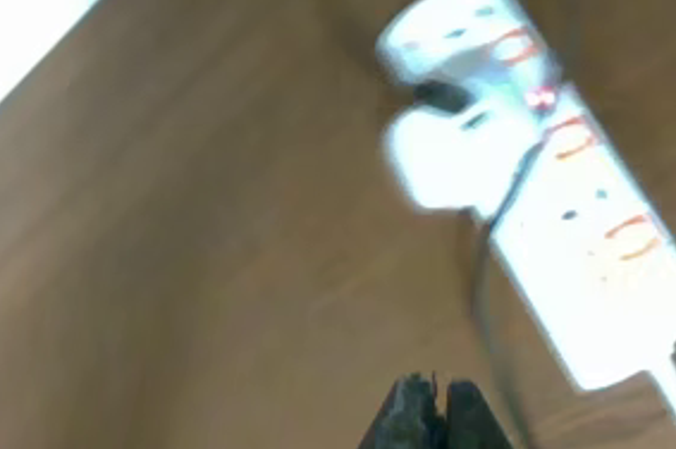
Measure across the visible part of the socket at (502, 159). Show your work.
Physical span ≈ 21.0 cm
Edges: (406, 11), (641, 371)
Apparent span = √((641 − 406)² + (371 − 11)²) = 430 px
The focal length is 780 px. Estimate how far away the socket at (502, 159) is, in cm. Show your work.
Depth = focal length × physical span / apparent span = 780 × 21.0 / 430 = 38.1 cm
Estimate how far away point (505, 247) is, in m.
0.367
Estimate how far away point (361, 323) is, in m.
0.422
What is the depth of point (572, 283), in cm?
34.9
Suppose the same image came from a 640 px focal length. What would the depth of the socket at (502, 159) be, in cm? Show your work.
Depth = focal length × physical span / apparent span = 640 × 21.0 / 430 = 31.3 cm
